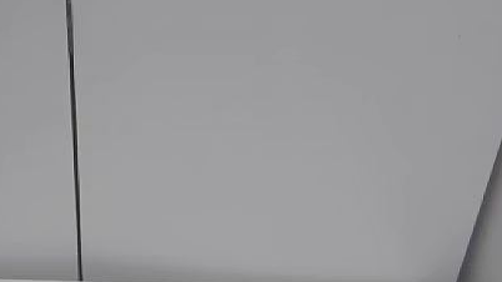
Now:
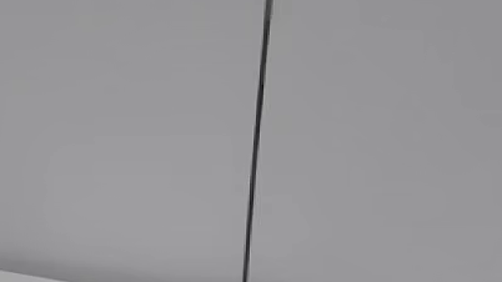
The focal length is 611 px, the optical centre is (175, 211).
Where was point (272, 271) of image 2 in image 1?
[101, 242]
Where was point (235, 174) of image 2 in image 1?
[60, 170]
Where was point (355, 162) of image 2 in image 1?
[152, 154]
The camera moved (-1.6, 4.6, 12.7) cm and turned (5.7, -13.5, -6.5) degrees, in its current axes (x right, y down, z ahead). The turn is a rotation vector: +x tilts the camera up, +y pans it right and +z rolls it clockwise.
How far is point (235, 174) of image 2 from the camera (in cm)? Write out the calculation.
In image 1: (60, 170)
Lens distortion: small
Corrected for the turn = (60, 170) rotated by (-5.7, 13.5, 6.5) degrees = (207, 227)
Disparity in y = 227 - 174 = 53 px
Pixels from centre = 227 - 211 = 16 px
Depth = (focal length * move down - pixels from centre * move ahead) / disparity = (611 * 4.6 - 16 * 12.7) / 53 = (2810.6 - 203.2) / 53 = 2607.4 / 53 = 49.2 cm
